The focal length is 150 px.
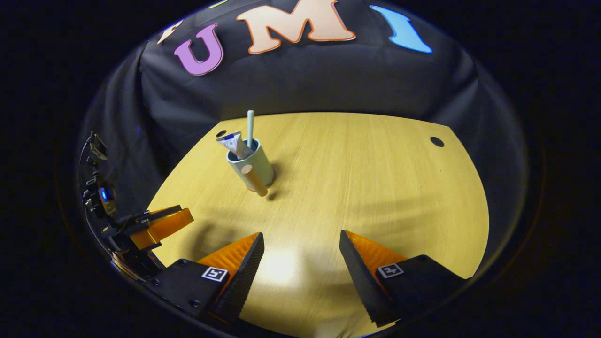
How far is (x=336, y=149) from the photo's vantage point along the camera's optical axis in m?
0.35

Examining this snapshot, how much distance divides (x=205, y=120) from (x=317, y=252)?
76.9 cm

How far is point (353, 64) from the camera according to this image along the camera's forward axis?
317 millimetres

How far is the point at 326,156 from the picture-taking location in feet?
1.12

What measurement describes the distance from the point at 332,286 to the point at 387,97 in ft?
1.89

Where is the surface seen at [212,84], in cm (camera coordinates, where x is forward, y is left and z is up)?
(43.1, 35.2, 41.0)

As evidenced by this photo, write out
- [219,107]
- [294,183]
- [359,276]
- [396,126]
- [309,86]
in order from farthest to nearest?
1. [219,107]
2. [309,86]
3. [396,126]
4. [294,183]
5. [359,276]

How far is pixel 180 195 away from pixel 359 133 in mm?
568

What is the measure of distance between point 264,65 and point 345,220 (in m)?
0.55

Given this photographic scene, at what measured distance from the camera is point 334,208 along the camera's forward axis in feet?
0.82

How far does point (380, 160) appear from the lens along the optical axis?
295mm

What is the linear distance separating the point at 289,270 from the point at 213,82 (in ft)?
2.34

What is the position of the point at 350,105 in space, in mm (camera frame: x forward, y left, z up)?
(450, -172, 267)

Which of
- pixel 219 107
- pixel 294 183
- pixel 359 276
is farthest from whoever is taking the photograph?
pixel 219 107

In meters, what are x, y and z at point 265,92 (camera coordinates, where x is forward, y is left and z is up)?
(0.467, 0.127, 0.336)

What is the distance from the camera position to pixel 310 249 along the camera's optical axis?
8.29 inches

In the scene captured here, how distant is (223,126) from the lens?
0.60 meters

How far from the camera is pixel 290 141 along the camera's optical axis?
405mm

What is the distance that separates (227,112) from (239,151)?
1.613ft

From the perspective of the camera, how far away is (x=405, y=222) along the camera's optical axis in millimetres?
195

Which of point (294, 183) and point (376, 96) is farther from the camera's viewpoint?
point (376, 96)

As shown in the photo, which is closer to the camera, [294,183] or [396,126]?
[294,183]
